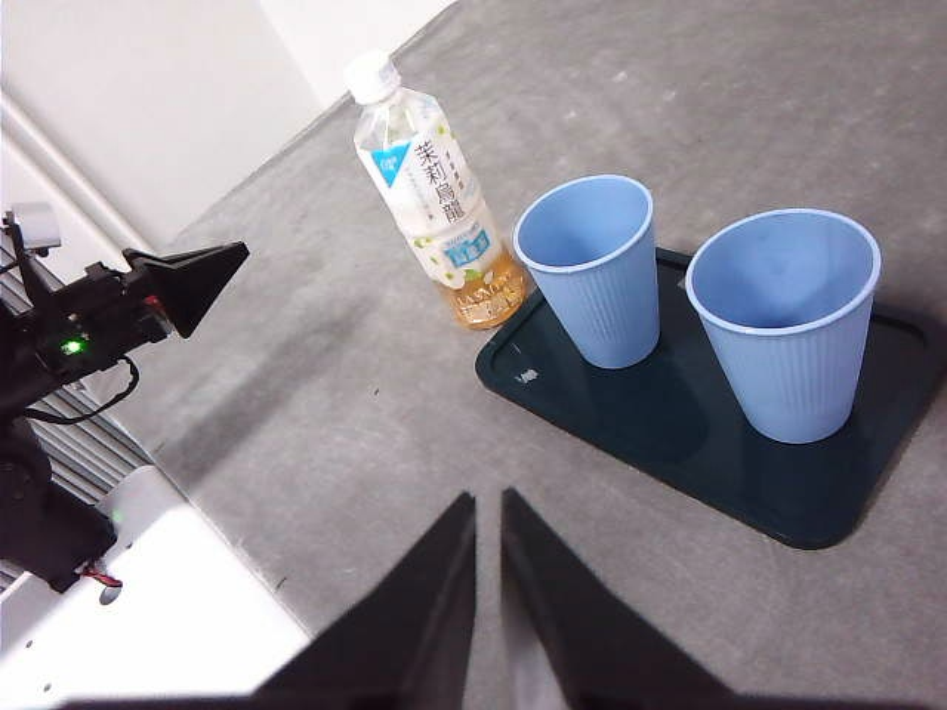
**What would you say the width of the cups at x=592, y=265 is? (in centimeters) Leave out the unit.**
7.4

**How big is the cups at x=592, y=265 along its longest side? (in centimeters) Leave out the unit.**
12.1

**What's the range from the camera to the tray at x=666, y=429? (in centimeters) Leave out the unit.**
39.8

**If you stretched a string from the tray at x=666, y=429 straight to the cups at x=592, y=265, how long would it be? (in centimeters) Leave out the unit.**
11.3

